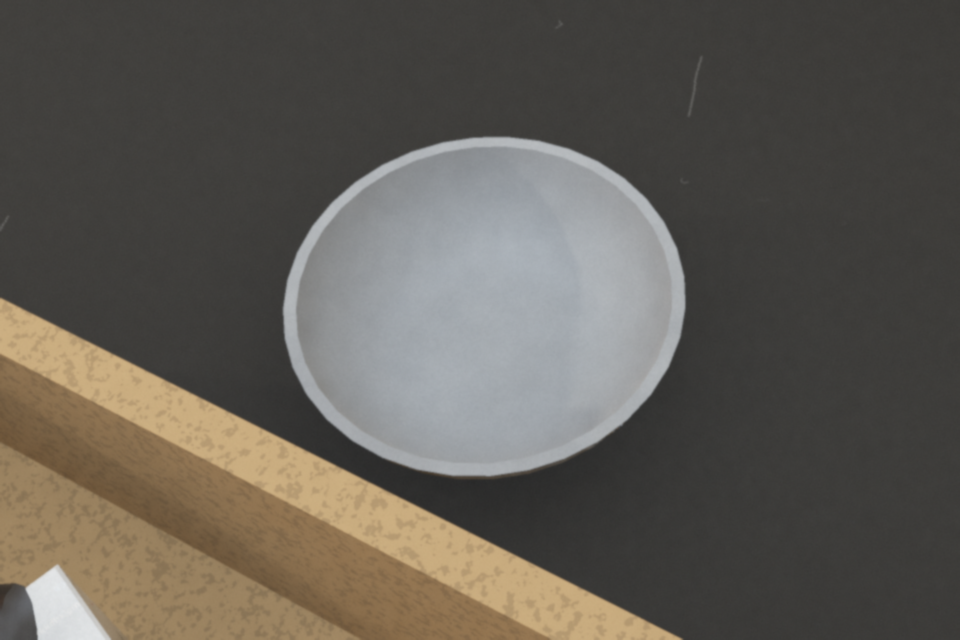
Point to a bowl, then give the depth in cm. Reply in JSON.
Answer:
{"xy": [484, 307], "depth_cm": 34.0}

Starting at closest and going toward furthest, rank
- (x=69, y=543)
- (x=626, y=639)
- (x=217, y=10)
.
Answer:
(x=626, y=639) → (x=69, y=543) → (x=217, y=10)

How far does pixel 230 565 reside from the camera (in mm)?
307

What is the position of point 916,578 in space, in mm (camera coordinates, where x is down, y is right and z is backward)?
(58, 97, -297)

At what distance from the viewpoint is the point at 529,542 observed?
1.015 feet

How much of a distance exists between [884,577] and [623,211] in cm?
10.6

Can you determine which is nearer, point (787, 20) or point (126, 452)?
point (126, 452)

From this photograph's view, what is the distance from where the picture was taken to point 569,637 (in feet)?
0.721

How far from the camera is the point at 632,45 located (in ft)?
1.274

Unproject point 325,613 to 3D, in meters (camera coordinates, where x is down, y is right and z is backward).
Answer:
(0.065, -0.034, -0.295)

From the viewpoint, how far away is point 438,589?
0.759ft

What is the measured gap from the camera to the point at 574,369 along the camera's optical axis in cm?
32.8

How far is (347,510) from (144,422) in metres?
0.044

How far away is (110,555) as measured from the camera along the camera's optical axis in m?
0.313

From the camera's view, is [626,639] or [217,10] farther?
[217,10]

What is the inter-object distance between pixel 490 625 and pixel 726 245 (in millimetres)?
151

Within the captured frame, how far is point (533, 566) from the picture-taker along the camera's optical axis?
0.744 feet

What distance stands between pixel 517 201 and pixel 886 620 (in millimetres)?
136
